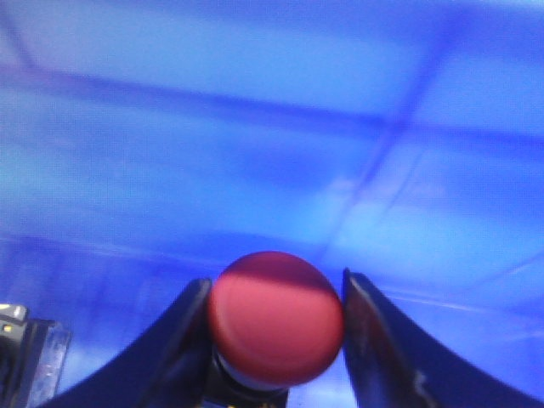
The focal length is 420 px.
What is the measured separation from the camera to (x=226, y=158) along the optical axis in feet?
0.343

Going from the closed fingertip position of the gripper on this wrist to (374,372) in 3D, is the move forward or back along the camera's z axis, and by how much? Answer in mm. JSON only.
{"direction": "back", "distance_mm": 28}

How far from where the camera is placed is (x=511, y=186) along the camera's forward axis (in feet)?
0.332

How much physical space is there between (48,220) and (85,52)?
10.5 centimetres

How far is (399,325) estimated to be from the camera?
0.278ft

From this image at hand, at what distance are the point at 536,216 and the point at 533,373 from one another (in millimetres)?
109

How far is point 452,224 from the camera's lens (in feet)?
0.407

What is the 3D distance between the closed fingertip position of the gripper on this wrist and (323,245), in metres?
0.040

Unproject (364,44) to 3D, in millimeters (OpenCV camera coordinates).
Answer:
(15, -24, 68)

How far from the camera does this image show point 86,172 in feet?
0.397

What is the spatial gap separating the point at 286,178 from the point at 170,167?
3.1 centimetres

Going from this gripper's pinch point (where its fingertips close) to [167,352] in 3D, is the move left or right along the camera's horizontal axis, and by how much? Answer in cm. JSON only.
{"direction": "left", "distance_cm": 2.2}

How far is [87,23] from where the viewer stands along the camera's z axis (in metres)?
0.071

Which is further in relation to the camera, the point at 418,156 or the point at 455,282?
the point at 455,282

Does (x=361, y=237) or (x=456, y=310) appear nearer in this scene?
(x=361, y=237)

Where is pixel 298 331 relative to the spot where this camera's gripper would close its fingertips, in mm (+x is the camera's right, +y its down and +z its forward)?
(4, 0, -19)

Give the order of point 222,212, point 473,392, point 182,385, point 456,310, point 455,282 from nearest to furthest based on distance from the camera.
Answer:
point 473,392 < point 182,385 < point 222,212 < point 455,282 < point 456,310

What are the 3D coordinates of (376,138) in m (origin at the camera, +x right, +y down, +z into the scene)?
(0.023, -0.012, 0.090)

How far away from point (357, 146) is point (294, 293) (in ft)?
0.128

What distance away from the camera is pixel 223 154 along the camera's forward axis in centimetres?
10.3

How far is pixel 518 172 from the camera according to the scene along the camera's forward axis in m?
0.096

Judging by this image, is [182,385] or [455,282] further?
[455,282]

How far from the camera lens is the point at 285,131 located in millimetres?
91

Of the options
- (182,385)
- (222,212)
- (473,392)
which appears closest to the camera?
(473,392)

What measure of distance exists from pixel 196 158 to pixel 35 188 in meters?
0.065

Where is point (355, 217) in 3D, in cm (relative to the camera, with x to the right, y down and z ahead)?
(2.6, 0.7, 12.7)

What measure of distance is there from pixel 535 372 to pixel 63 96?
21.0 cm
